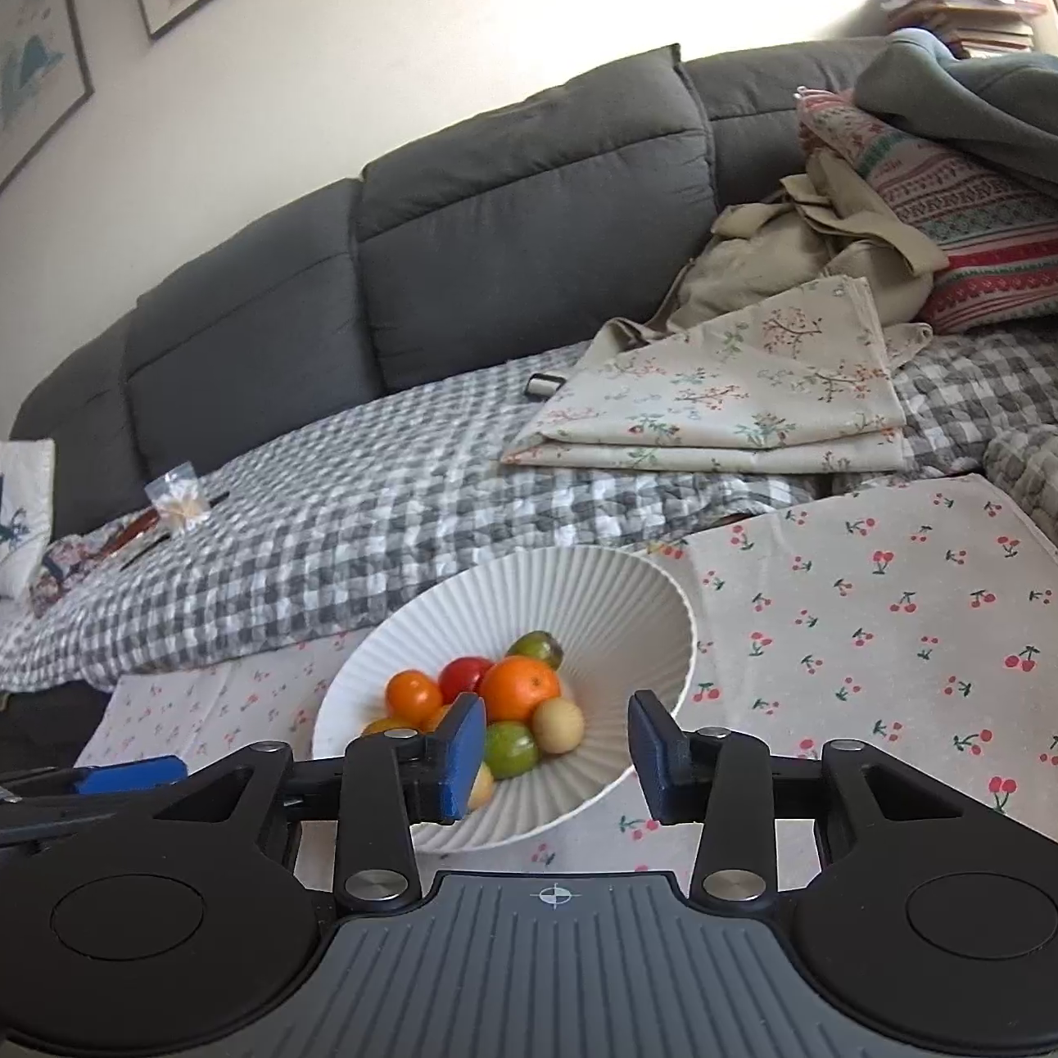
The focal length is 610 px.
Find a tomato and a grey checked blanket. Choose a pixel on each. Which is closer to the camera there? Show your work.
Tomato: at (463, 675), depth ≈ 32.7 cm
Grey checked blanket: at (353, 513), depth ≈ 51.3 cm
Comparison: 32.7 < 51.3
Answer: tomato
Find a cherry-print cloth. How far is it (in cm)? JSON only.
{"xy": [913, 620], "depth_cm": 27.8}
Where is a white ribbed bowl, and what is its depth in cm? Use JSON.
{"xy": [621, 623], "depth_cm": 33.3}
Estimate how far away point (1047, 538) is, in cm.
26.4
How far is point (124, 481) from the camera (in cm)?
105.5
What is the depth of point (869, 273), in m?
0.449
